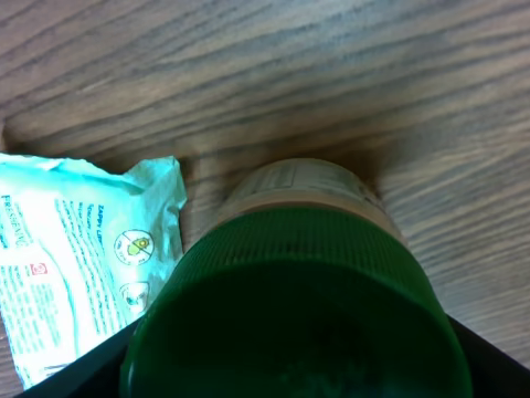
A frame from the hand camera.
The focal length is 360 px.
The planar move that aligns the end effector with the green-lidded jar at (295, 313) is 1 mm left and 29 mm up.
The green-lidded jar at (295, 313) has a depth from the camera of 59 mm.
